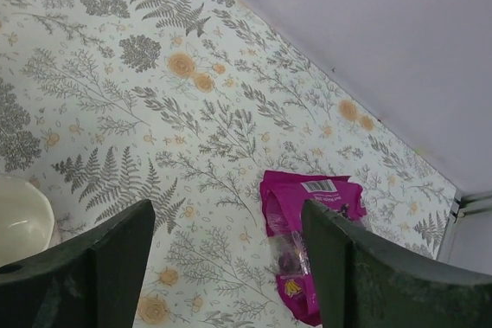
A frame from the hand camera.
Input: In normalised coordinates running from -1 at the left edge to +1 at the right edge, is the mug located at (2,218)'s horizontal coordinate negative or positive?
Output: negative
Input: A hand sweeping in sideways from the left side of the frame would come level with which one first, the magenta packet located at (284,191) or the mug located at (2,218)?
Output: the mug
